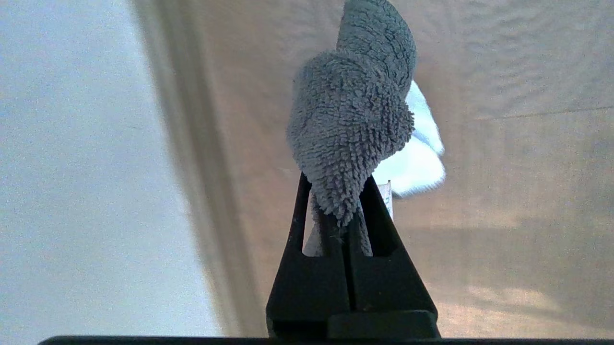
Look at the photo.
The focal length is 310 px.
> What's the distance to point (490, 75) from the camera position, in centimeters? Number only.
25.5
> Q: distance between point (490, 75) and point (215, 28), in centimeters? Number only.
24.2
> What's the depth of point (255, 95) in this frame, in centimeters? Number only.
30.0
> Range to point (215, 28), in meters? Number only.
0.286
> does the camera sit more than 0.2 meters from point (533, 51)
yes
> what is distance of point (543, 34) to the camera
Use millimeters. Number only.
238
